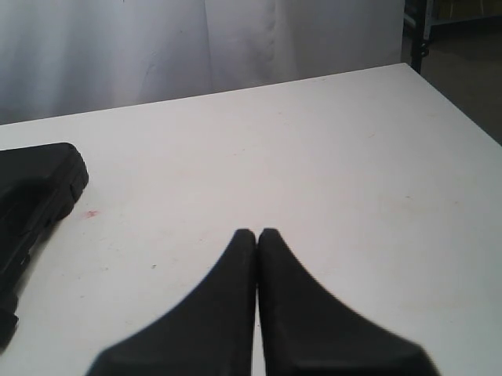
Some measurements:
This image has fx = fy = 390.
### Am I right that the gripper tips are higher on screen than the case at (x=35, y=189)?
no

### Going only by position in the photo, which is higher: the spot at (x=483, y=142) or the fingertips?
the spot at (x=483, y=142)

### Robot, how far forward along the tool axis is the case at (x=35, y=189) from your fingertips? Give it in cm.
28.4

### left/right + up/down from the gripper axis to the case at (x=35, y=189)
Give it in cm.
left: 22.6, then down: 8.8

